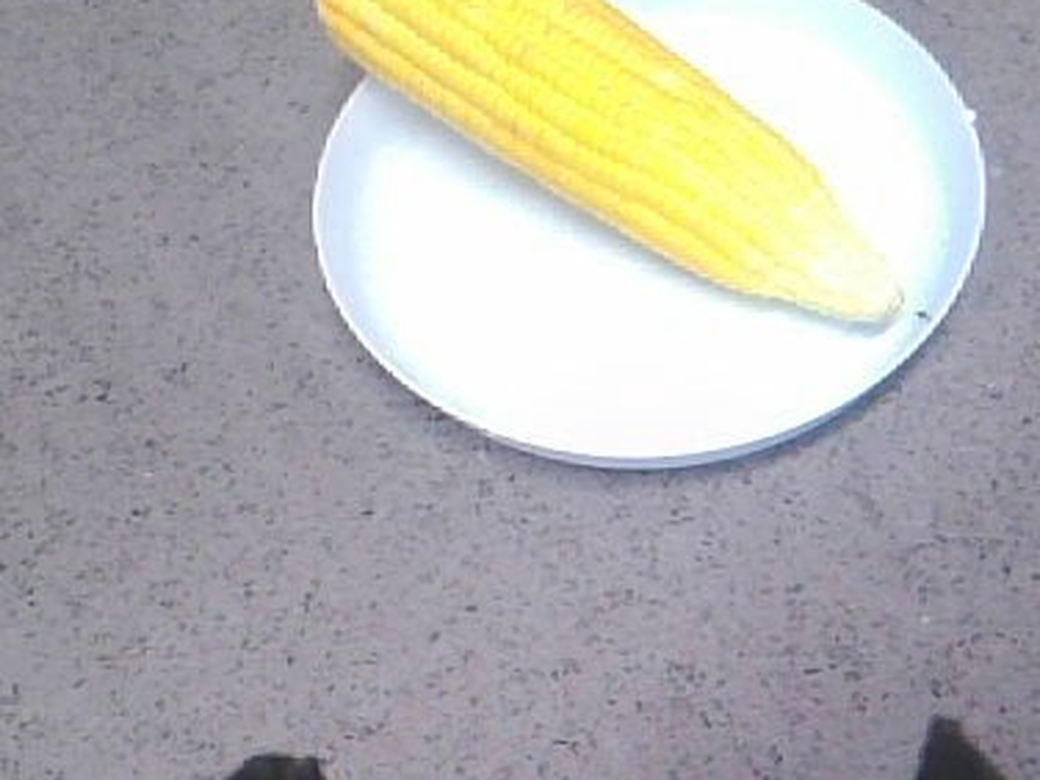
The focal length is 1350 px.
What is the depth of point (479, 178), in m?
0.399
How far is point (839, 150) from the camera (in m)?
0.396
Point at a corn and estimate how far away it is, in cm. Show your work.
Position in the image: (482, 31)
Endpoints: (564, 198), (664, 45)
Size in the image = sqrt((664 - 564)^2 + (198 - 45)^2) = 183 px
True size: about 4.7 cm
Depth = focal length * true size / size in the image = 1350 * 4.7 / 183 = 34.7 cm
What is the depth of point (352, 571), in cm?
34.0
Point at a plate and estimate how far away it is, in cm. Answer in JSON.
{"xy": [554, 336], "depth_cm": 36.8}
